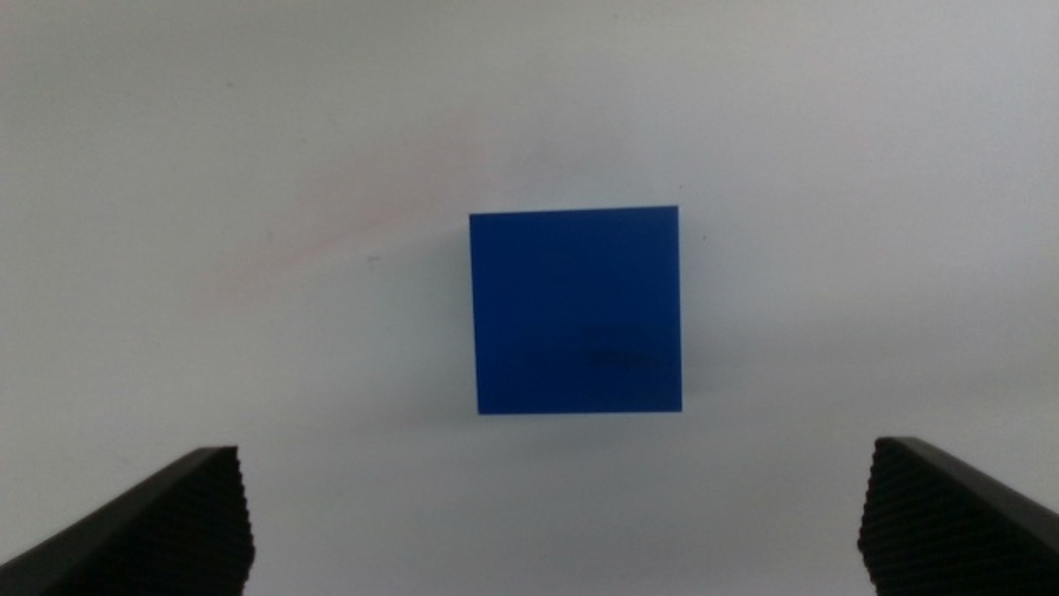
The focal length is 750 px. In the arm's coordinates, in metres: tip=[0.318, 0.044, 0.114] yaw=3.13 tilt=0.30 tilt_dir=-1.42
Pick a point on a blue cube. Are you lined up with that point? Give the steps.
Blue cube: pixel (575, 270)
Spot straight below the gripper: (566, 428)
Error right in the picture ≈ 0.002 m
Error up in the picture ≈ 0.036 m
Picture right, in the arm's axes = (cos(yaw), sin(yaw)) = (cos(3.13), sin(3.13)) = (-1.000, 0.012)
Picture up, in the arm's axes = (-sin(yaw), cos(yaw)) = (-0.012, -1.000)
Move = error right * picture right + error up * picture up = 0.002 * (-1.000, 0.012) + 0.036 * (-0.012, -1.000) = (-0.002, -0.036) m
New position = tip + move = (0.318, 0.044) + (-0.002, -0.036) = (0.316, 0.008) m
Length of the move = sqrt((-0.002)^2 + (-0.036)^2) = 0.036 m
Lined up (within 0.02 m)? 0.036 >= 0.02, so no
